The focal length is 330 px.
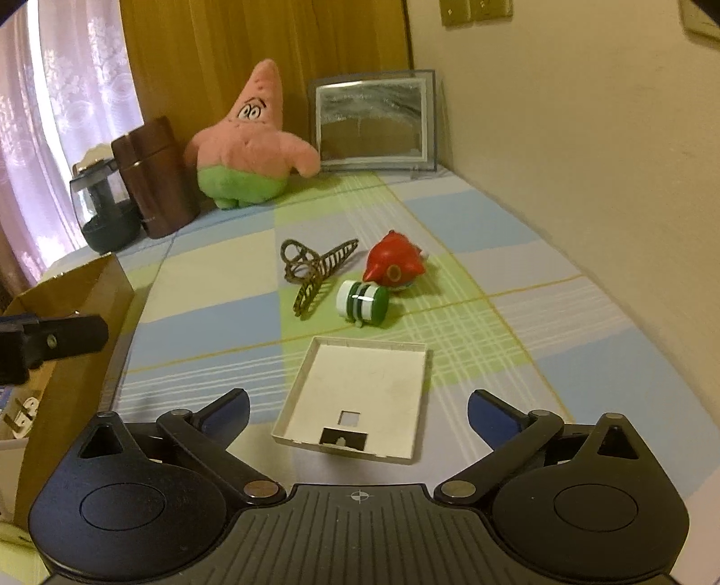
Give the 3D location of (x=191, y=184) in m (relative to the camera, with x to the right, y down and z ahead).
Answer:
(-0.291, -0.221, 0.508)

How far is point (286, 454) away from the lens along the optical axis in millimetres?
193

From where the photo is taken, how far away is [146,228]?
1.596 ft

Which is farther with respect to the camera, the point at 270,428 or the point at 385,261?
the point at 385,261

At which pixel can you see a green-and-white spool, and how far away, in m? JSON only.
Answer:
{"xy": [362, 304], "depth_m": 0.254}

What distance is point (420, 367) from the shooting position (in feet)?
0.76

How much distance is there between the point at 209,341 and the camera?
0.28 meters

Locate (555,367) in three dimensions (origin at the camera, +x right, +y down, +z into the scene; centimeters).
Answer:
(14.2, 4.1, 21.0)

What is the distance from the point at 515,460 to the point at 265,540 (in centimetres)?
5.5

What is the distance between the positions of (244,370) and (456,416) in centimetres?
16.1

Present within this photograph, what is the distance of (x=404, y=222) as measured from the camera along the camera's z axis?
39.2 centimetres

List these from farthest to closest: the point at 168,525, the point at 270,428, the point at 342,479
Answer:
the point at 270,428 > the point at 342,479 > the point at 168,525

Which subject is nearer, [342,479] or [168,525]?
[168,525]

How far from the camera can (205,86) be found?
445mm

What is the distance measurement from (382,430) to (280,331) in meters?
0.13

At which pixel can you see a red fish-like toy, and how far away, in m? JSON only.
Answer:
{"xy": [394, 266], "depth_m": 0.268}

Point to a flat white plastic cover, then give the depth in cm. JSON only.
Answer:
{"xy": [360, 374], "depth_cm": 23.4}

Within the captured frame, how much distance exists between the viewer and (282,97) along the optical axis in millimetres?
464

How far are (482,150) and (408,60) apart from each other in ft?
0.88

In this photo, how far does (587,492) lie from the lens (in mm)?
48
